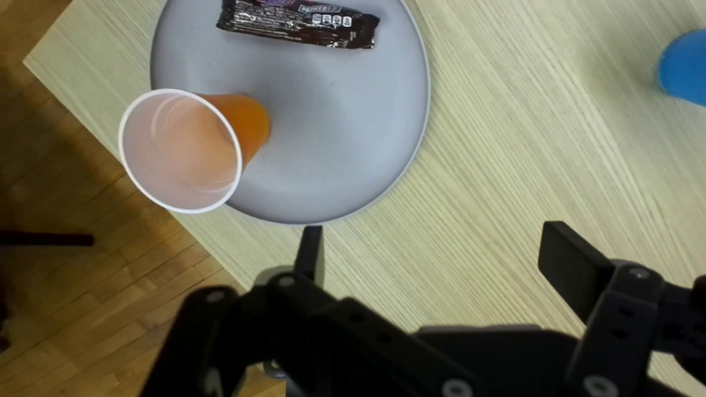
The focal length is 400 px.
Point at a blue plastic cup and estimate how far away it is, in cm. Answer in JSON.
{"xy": [685, 68], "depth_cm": 31.5}
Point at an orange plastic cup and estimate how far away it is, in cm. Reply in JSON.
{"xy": [193, 149], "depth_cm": 35.2}
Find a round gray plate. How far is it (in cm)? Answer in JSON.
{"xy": [342, 138], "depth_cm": 39.7}
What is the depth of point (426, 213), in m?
0.412
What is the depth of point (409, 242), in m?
0.424
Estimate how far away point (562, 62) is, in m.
0.359
